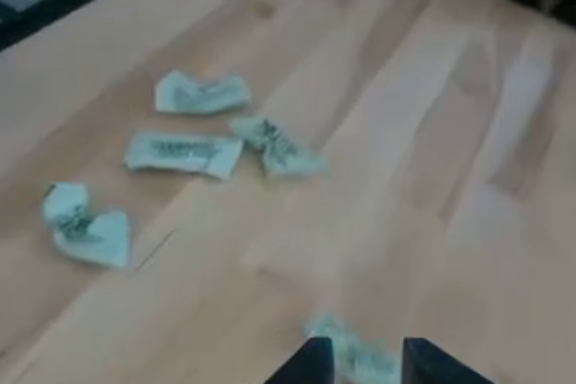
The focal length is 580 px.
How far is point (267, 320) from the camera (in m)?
0.26
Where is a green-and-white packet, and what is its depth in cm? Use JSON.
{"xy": [184, 152], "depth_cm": 30.2}
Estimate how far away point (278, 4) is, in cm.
43.3
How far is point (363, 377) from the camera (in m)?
0.24
